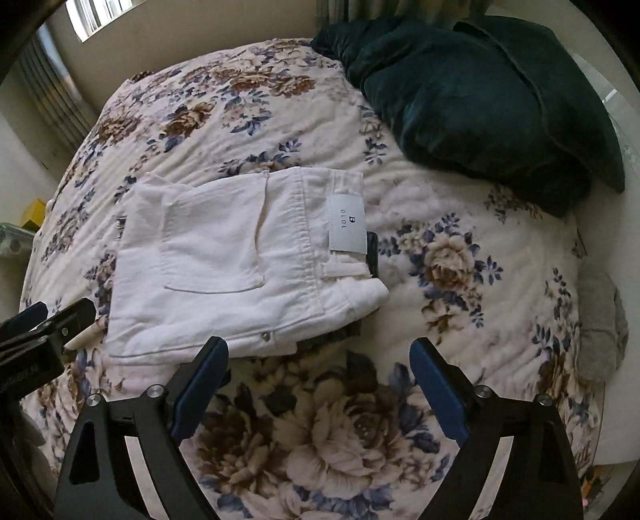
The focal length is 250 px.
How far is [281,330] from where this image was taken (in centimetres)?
18.3

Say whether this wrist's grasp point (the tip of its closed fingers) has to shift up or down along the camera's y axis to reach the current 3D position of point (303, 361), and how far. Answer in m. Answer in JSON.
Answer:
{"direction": "down", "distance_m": 0.089}

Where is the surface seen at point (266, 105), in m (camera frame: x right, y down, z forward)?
(-0.141, -0.431, 0.524)

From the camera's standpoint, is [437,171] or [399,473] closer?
[399,473]

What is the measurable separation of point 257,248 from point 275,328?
0.079 m

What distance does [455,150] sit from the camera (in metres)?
0.373

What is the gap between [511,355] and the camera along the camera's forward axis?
0.319m

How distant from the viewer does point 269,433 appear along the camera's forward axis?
0.288 m

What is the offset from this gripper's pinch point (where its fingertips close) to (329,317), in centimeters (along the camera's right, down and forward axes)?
(0.6, 0.0, 6.3)

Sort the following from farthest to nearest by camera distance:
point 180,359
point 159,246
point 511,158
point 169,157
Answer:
point 169,157, point 511,158, point 159,246, point 180,359

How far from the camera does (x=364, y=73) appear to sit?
1.612 feet

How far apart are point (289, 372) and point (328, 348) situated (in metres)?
0.065

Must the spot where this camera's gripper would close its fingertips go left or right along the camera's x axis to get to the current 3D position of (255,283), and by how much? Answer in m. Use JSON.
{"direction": "left", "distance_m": 0.058}

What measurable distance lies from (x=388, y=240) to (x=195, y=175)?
40.7cm

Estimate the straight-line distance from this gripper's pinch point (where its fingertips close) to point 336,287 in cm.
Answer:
8.4

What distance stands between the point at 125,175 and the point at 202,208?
0.464 m

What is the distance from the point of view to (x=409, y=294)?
0.363 meters

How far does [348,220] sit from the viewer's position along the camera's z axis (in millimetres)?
244

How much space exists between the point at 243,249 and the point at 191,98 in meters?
0.725

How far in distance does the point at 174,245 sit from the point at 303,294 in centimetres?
16.8

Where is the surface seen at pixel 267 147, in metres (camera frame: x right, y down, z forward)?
(-0.114, -0.265, 0.467)

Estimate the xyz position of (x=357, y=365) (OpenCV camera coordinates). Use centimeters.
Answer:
(5.2, 13.2, 32.6)

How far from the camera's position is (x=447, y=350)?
33.0cm

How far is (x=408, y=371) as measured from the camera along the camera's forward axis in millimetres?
321

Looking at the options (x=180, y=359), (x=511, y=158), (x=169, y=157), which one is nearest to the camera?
(x=180, y=359)
